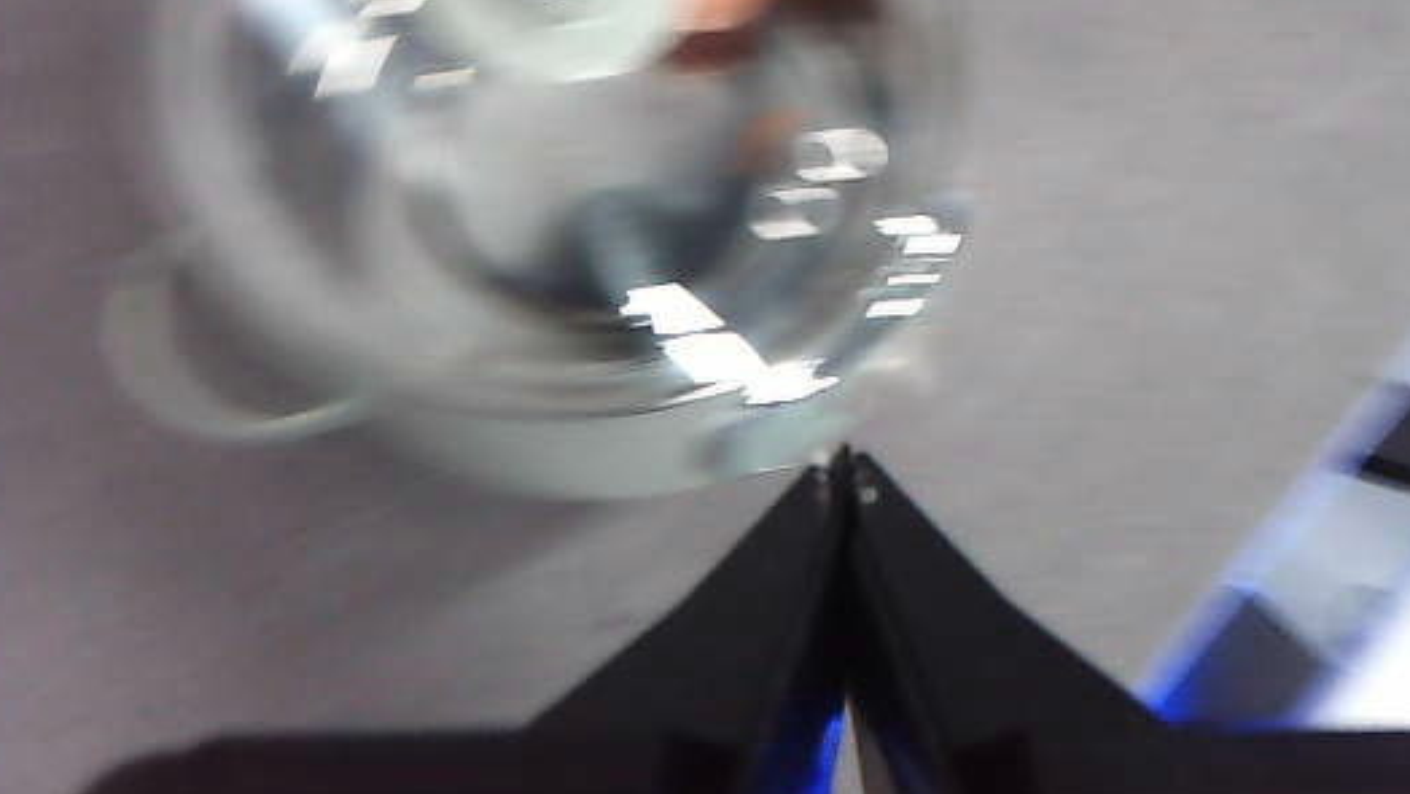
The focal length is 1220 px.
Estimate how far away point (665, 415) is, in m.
0.338
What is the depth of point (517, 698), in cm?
42.9
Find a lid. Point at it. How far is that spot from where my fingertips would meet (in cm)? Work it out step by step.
Where the fingertips would meet: at (842, 495), depth ~ 13.3 cm
Lid: at (542, 60), depth ~ 32.9 cm
Ahead = object depth - fingertip depth = 32.9 - 13.3 = 19.6 cm
Right of the fingertips ~ -8.1 cm
Down from the fingertips ~ -7.8 cm
Straight-line distance = sqrt(ahead**2 + right**2 + down**2) = sqrt(19.6**2 + (-8.1)**2 + (-7.8)**2) = 22.6 cm
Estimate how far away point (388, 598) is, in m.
0.436
